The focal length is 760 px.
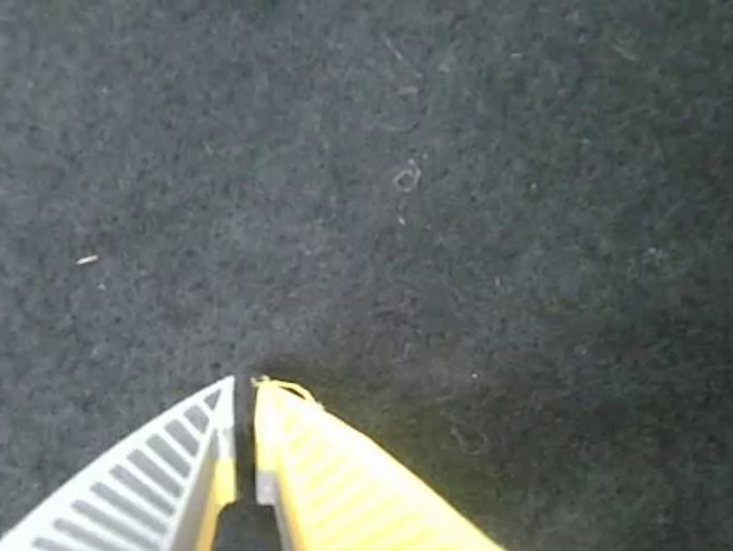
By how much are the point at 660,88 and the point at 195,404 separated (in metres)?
0.09

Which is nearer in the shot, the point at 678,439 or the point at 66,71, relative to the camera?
the point at 66,71

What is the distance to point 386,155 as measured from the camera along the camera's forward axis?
127mm

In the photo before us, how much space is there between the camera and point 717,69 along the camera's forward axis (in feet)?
0.43

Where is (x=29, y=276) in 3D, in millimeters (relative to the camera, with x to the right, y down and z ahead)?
(-56, 0, 121)

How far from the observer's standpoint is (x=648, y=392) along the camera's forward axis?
0.14m

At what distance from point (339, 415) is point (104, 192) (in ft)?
0.18

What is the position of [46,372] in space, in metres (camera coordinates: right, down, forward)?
(-0.054, 0.016, 0.124)

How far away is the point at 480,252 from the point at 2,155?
0.08m

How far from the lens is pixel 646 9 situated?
13.0cm

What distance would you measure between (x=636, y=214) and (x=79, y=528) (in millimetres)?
100

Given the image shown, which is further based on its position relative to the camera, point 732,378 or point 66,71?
point 732,378

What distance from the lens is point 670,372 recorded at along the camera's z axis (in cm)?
13.8

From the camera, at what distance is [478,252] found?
0.430 feet

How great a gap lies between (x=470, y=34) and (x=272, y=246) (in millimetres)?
47

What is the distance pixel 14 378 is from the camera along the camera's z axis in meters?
0.12

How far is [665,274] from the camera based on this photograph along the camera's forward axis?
0.14 metres

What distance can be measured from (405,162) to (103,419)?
0.07 meters

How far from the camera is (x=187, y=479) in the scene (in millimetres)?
100

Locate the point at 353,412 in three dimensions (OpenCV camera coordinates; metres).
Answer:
(-0.002, 0.023, 0.131)
